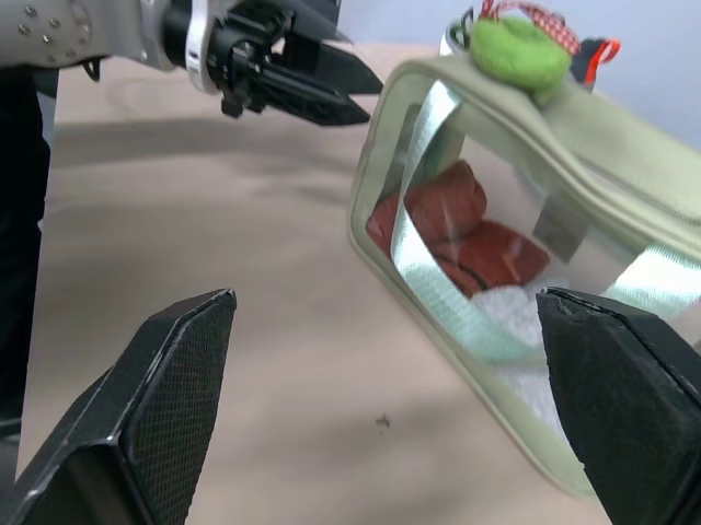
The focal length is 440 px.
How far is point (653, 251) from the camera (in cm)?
17.5
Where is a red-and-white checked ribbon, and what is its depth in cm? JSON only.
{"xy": [543, 19], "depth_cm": 23.7}
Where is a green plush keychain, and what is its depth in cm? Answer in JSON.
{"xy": [527, 54], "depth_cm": 22.3}
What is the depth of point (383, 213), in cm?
30.6
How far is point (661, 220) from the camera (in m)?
0.176
